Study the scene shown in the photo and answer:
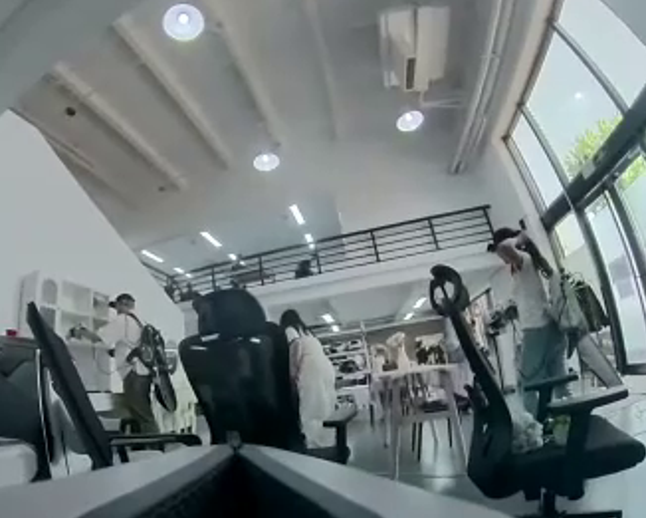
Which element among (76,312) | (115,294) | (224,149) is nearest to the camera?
(76,312)

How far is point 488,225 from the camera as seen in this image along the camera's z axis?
236.55 inches

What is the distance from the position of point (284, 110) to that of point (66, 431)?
247.49 inches

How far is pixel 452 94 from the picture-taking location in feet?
17.064

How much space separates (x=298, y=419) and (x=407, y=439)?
2356mm

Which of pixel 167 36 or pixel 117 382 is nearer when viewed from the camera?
pixel 117 382

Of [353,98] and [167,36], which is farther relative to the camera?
[353,98]

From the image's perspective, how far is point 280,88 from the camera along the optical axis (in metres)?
5.361

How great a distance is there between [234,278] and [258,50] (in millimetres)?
4624

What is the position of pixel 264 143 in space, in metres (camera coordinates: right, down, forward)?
(-1.264, -2.700, 6.728)

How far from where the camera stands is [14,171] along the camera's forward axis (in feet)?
6.040

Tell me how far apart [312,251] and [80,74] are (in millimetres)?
5669

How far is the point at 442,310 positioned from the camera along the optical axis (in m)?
1.108

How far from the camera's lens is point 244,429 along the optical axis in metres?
0.904

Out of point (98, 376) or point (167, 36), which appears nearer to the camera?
point (98, 376)

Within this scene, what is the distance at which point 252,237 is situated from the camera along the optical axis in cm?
671.7

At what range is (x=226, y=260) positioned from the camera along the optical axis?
21.861ft

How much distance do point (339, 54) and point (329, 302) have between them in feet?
15.380

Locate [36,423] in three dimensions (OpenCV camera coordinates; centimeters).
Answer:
(-121.7, 71.3, 78.3)

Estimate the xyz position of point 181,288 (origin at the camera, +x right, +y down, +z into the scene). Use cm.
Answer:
(-340.8, 68.3, 662.5)

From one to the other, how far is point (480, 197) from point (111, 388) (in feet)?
23.327

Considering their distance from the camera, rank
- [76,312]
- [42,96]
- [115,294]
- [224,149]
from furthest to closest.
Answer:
[224,149] → [42,96] → [115,294] → [76,312]

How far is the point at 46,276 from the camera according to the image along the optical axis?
190.7cm
